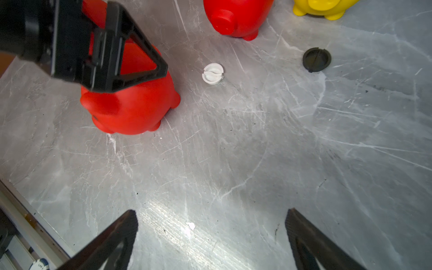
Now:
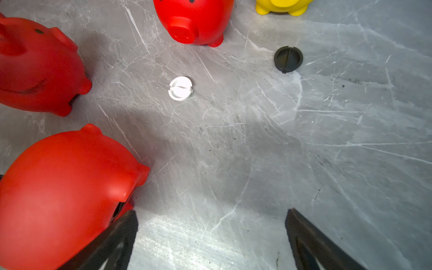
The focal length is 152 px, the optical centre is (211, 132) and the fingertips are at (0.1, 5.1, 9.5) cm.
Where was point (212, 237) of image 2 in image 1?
[222, 201]
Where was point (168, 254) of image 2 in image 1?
[184, 207]
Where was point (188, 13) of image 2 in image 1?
[232, 7]
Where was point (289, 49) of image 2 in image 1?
[319, 50]
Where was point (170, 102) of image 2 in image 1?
[202, 84]
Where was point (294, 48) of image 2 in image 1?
[324, 50]
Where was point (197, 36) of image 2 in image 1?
[236, 29]
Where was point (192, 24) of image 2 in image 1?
[234, 17]
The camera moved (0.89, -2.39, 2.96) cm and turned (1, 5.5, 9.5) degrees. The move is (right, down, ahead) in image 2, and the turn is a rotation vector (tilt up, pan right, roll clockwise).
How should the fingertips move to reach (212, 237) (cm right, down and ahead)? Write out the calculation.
In image 1: (222, 201)
Lens distortion: small
Corrected for the turn = (222, 201) rotated by (-1, -5.5, -9.5) degrees = (219, 202)
Parallax in y = 202 - 237 = -35 px
Pixels from centre = 202 - 132 = 70 px
Depth = (focal length * move down - pixels from centre * move ahead) / parallax = (152 * (-2.39) - 70 * 2.96) / (-35) = (-363.28 - 207.2) / (-35) = -570.48 / (-35) = 16.3 cm
Right of the camera: about 0.1 cm
Down from the camera: about 10.6 cm
From the fingertips = (right, down, depth) - fingertips = (0.1, 10.6, 16.3) - (0.1, 5.1, 9.5) = (0.0, 5.5, 6.8) cm
Between the fingers? no
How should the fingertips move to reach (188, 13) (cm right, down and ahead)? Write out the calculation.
In image 1: (232, 7)
Lens distortion: small
Corrected for the turn = (232, 7) rotated by (-1, -5.5, -9.5) degrees = (197, 11)
Parallax in x = 197 - 188 = 9 px, too small to triangulate
Depth: about 16.8 cm
Right of the camera: about -2.5 cm
Down from the camera: about -12.2 cm
From the fingertips = (right, down, depth) - fingertips = (-2.5, -12.2, 16.8) - (0.1, 5.1, 9.5) = (-2.6, -17.3, 7.3) cm
Between the fingers? no
